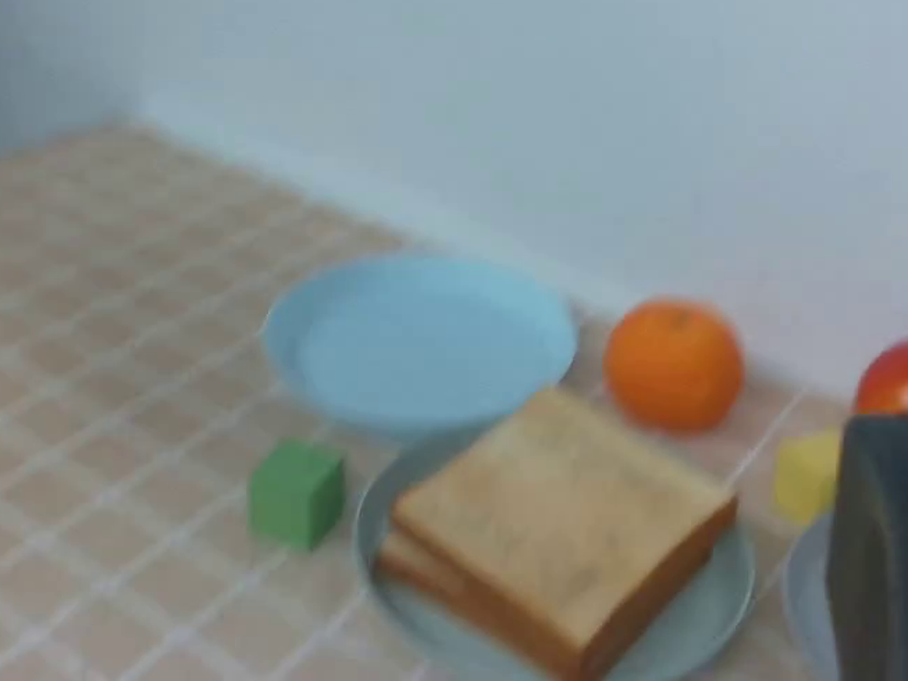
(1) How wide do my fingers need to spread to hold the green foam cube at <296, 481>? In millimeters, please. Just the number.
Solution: 48
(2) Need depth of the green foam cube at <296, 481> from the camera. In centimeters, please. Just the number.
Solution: 60.6
